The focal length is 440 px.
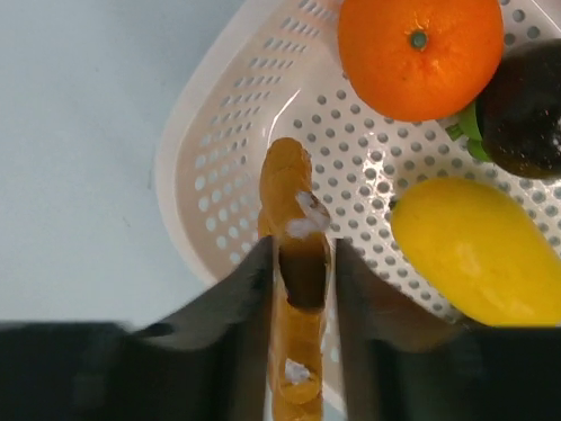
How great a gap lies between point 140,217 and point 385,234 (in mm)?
193

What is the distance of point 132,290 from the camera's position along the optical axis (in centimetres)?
38.2

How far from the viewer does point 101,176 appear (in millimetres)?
347

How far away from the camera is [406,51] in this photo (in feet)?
0.589

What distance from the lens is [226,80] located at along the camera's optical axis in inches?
7.61

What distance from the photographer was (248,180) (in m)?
0.275

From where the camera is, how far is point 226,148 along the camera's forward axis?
245 mm

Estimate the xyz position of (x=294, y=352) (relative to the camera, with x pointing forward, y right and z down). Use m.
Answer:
(0.129, 0.004, 0.042)

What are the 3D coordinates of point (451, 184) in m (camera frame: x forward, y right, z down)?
(0.240, 0.096, -0.015)

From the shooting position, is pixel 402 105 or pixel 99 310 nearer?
pixel 402 105

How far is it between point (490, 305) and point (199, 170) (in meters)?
0.176

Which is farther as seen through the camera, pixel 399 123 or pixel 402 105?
pixel 399 123

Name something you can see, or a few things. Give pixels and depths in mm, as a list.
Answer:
- orange ball [420,34]: 174 mm

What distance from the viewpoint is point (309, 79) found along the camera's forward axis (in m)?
0.257

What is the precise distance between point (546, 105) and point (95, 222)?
329 millimetres

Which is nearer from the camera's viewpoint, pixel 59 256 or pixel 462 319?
pixel 462 319

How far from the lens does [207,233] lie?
243 mm

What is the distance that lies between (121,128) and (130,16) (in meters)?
0.080
